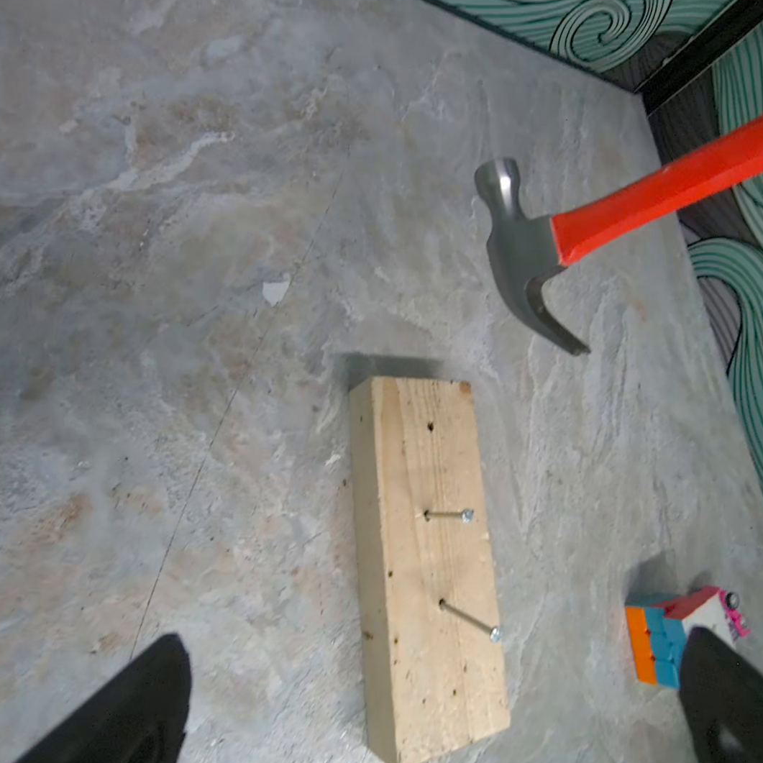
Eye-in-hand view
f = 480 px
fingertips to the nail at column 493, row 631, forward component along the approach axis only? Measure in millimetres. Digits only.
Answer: 100
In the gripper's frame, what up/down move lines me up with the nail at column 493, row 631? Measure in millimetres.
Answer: 130 down
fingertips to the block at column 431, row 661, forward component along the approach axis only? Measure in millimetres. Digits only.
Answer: 112
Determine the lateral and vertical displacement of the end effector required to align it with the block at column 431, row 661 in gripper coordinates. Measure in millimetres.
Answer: 1 to the left, 171 down
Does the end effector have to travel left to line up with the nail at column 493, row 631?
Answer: No
